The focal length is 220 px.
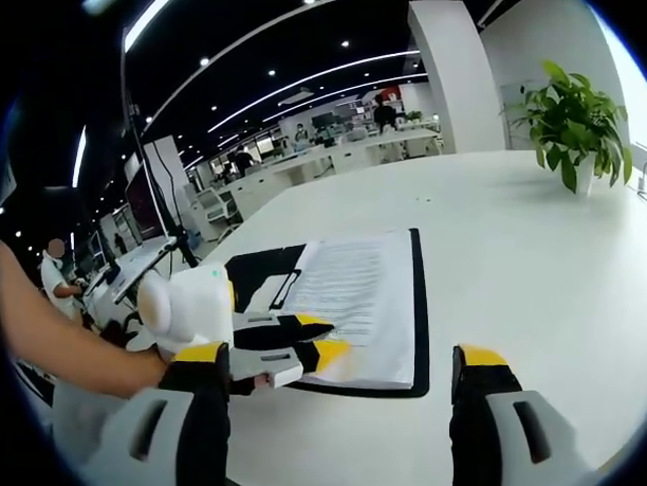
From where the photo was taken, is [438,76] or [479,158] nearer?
[479,158]

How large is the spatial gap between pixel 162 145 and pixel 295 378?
5193 mm

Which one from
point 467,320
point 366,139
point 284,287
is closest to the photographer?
point 467,320

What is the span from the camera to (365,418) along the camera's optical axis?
0.15 m

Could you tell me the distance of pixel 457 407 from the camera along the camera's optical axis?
86 millimetres

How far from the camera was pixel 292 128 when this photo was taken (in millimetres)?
5540

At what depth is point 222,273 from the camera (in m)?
0.16

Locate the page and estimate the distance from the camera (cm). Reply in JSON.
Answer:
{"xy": [358, 295], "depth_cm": 28.8}

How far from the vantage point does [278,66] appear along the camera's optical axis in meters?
3.37

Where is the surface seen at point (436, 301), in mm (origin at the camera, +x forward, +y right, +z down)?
(245, 139, 72)

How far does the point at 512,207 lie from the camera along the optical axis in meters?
0.35

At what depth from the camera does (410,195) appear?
0.57 metres

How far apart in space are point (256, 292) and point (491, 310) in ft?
1.25

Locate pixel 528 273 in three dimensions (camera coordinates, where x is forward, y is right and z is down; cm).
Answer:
(20.7, 27.9, 3.9)

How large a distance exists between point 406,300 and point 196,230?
4022 mm

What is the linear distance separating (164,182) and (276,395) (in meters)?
4.73

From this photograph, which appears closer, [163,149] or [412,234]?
[412,234]

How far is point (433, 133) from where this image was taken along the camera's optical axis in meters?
2.03
